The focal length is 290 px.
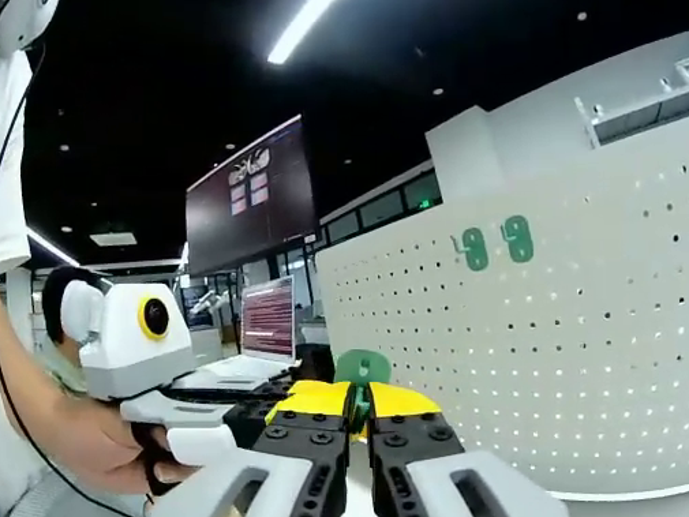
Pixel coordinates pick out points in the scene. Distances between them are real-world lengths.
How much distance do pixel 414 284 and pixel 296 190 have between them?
0.446 m

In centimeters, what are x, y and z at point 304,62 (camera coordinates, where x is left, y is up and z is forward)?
(32.4, 153.3, 186.8)

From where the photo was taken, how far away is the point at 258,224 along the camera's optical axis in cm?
76.4

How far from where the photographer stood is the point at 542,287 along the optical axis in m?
0.220

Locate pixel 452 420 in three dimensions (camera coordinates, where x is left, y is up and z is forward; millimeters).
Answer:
(-135, -209, 308)

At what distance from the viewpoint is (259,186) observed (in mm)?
765

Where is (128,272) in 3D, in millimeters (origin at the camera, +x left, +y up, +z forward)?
(4557, -330, 4853)

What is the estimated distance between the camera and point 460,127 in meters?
2.595

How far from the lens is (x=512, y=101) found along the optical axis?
7.371 ft

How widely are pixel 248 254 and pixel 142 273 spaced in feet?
19.097

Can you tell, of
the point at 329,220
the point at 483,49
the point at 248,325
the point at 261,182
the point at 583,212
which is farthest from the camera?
the point at 329,220

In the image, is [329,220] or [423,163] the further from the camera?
[329,220]

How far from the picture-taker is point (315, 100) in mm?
2353

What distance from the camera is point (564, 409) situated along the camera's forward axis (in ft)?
0.635

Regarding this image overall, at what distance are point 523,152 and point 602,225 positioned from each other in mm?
2770

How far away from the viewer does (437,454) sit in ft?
0.183

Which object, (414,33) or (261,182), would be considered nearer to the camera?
(261,182)

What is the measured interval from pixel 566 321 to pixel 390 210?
412.1 cm

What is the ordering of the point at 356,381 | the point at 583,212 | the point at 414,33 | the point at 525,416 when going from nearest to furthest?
the point at 356,381
the point at 583,212
the point at 525,416
the point at 414,33

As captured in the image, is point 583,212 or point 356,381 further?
point 583,212

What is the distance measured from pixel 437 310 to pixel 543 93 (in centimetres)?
293.3

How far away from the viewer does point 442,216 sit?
30.6cm

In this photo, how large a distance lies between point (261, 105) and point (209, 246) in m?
1.940
